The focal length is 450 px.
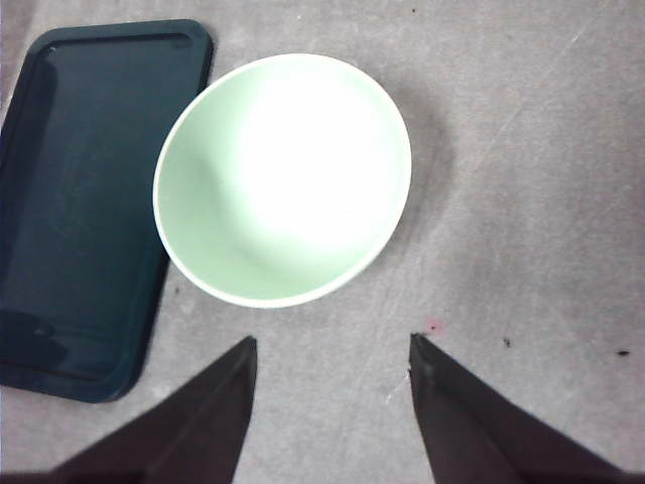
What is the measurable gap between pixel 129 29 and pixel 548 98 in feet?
0.98

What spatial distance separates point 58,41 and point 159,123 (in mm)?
129

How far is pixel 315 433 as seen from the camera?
245 mm

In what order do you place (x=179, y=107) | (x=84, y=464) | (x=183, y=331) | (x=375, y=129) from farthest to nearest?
(x=179, y=107), (x=183, y=331), (x=375, y=129), (x=84, y=464)

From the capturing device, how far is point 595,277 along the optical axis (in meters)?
0.23

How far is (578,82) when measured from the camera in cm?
26.2

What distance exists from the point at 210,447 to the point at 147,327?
8.42 inches

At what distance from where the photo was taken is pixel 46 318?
0.30 meters

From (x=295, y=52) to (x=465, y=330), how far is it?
214mm

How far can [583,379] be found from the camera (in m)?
0.22

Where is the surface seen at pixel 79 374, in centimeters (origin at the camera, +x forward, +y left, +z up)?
(28.2, 15.5, -8.2)

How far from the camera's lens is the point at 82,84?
1.136 feet

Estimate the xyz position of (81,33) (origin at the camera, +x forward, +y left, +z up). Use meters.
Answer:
(0.356, 0.195, 0.161)

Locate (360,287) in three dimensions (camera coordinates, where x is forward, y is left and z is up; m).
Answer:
(0.262, -0.017, -0.027)

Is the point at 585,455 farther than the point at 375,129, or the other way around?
the point at 375,129

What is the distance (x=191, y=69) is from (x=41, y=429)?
255 millimetres

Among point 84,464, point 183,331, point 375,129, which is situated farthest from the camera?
point 183,331

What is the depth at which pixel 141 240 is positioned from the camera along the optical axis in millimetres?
299

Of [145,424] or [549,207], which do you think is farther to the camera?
[549,207]

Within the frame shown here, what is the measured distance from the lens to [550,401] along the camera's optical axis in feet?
0.73

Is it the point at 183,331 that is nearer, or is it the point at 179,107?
the point at 183,331

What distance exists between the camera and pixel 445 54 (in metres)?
0.29

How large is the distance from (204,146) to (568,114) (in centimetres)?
21.0
